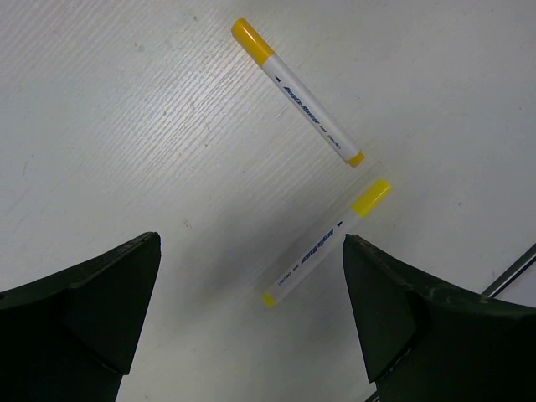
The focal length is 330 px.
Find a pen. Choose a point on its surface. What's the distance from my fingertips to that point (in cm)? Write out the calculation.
Where the fingertips would meet: at (249, 241), depth ≈ 14.9 cm
Pen: at (244, 33), depth ≈ 21.4 cm
Ahead = object depth - fingertip depth = 21.4 - 14.9 = 6.5 cm
Right of the fingertips ≈ -0.6 cm
Down from the fingertips ≈ -12.8 cm
Distance = √(ahead² + right² + down²) = √(6.5² + (-0.6)² + (-12.8)²) = 14.4 cm
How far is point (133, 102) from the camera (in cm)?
21.9
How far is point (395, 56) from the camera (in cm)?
22.3
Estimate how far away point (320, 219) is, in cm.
23.8
